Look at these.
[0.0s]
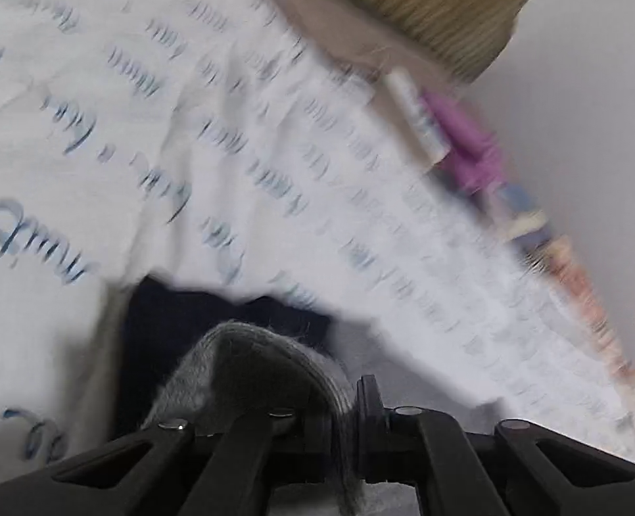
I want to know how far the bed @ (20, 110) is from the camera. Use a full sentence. The range from the camera to the bed @ (20, 110) is 16.1 cm.
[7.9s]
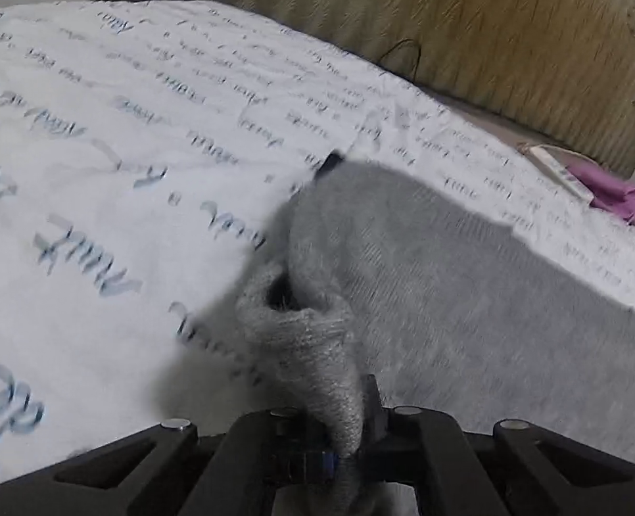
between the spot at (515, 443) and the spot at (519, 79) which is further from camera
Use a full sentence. Checking the spot at (515, 443) against the spot at (519, 79), the farther from the camera turns out to be the spot at (519, 79).
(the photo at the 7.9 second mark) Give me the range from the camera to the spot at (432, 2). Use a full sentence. As far as I can tell, the spot at (432, 2) is 94.5 cm from the camera.
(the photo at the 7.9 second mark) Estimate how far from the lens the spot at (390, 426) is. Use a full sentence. The range from the camera to the spot at (390, 426) is 10.7 cm.
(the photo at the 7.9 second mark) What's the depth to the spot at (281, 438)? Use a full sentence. The spot at (281, 438) sits 9.8 cm from the camera.
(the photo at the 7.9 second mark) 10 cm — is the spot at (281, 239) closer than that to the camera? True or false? false
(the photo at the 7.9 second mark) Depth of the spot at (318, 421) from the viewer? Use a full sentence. From where the picture was taken, the spot at (318, 421) is about 10.8 cm away.
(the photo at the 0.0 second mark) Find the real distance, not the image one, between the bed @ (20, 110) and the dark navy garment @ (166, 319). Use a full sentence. Going straight from the bed @ (20, 110) to the dark navy garment @ (166, 319) covers 10.2 cm.
